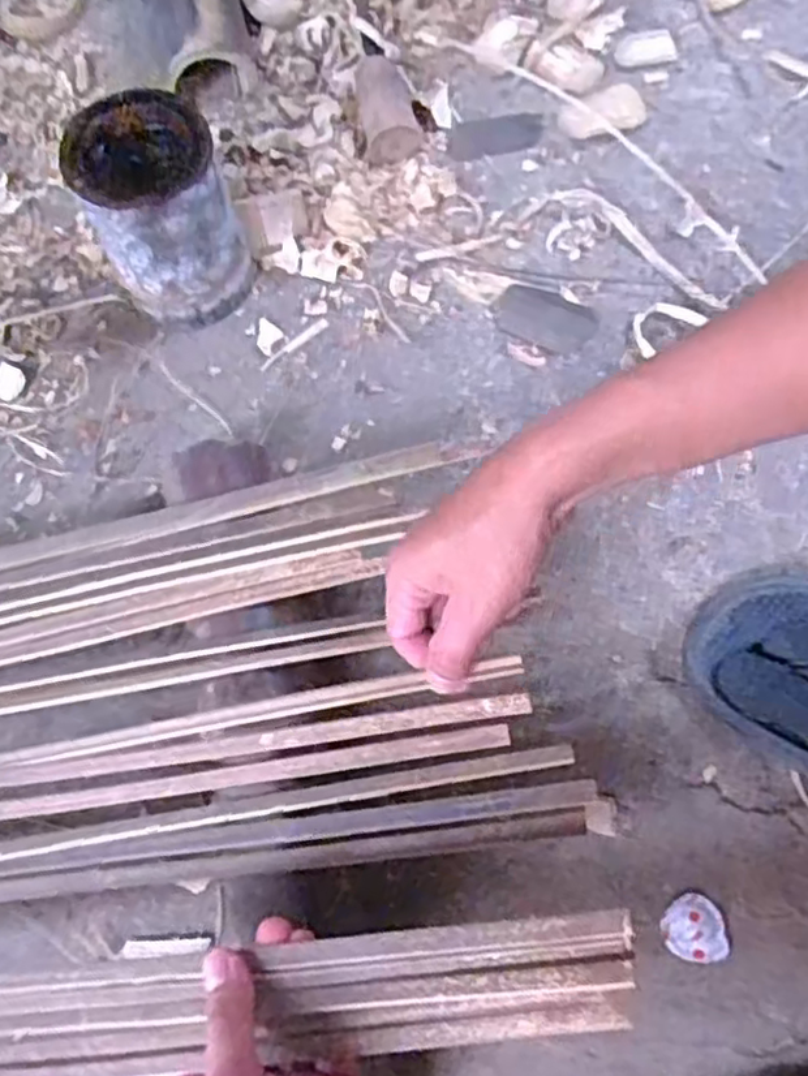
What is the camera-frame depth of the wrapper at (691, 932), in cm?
51.6
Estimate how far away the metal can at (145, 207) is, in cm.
60.9
